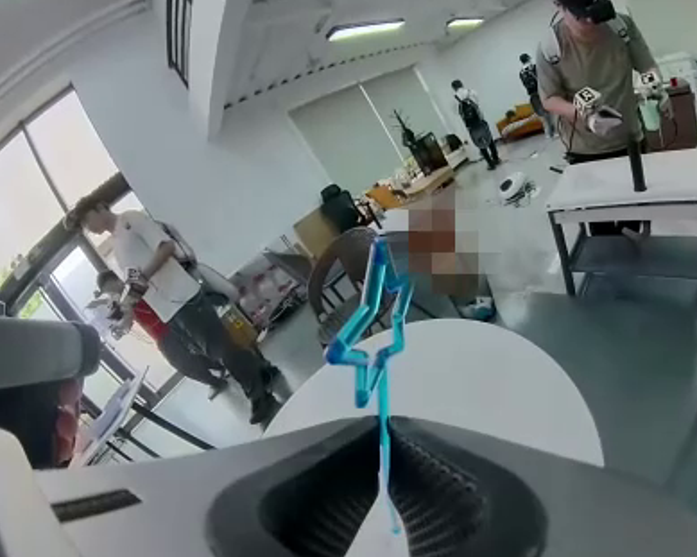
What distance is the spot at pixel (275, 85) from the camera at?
Depth: 3658 mm.
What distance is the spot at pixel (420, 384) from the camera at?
Depth: 373 mm.
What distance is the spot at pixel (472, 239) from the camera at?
Depth: 2577 mm.
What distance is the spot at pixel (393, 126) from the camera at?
Depth: 4727 mm.
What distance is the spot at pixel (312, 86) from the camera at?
Depth: 4036 mm.
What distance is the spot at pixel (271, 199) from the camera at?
Depth: 3926 mm.
